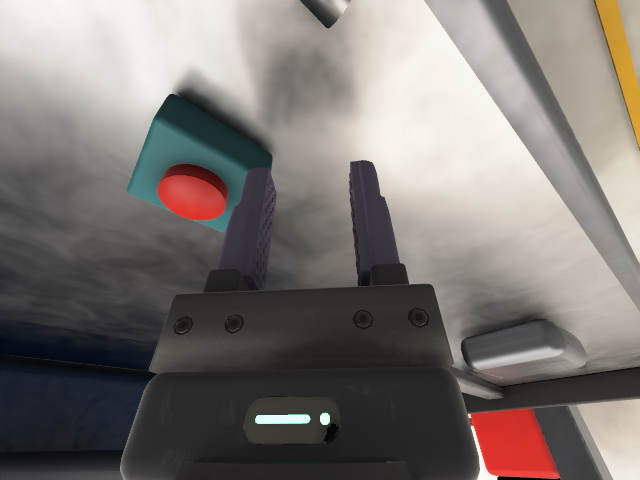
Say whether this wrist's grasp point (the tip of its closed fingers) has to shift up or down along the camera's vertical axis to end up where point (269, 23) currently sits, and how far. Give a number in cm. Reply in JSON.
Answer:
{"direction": "up", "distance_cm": 5.6}

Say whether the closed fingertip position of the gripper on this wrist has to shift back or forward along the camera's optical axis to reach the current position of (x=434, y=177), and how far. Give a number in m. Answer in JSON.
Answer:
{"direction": "forward", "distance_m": 0.045}

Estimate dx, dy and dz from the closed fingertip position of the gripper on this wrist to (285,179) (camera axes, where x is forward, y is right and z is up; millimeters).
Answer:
(44, -17, 9)

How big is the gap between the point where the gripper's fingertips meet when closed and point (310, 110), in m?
0.04

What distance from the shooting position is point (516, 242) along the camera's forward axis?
0.23m

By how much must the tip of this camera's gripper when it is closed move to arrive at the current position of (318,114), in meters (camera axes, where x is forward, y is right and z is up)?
(0.011, 0.003, 0.034)

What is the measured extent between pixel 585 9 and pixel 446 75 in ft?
3.86

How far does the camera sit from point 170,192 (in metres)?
0.13

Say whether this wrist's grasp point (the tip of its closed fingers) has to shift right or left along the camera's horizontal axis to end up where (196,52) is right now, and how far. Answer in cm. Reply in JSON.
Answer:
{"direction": "left", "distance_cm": 4.7}

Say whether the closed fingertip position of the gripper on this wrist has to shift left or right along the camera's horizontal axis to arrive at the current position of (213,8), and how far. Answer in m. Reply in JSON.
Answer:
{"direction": "left", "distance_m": 0.036}

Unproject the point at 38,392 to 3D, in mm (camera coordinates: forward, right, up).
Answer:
(571, -580, -314)

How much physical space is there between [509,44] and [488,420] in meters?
3.22

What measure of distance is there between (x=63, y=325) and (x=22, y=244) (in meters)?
0.20

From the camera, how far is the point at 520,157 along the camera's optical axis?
16.1 cm

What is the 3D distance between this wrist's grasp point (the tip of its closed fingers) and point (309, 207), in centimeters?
6.4

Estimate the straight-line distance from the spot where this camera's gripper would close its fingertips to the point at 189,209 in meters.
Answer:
0.06

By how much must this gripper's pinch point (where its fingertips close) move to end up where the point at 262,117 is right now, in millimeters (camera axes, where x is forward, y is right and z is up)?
(11, -25, 33)

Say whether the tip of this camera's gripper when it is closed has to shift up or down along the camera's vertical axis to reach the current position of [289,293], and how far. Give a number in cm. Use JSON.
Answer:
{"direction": "down", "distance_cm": 4.2}

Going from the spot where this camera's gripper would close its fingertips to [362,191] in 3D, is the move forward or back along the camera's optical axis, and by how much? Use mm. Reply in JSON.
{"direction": "back", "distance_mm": 21}

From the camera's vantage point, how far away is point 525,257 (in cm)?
24.8
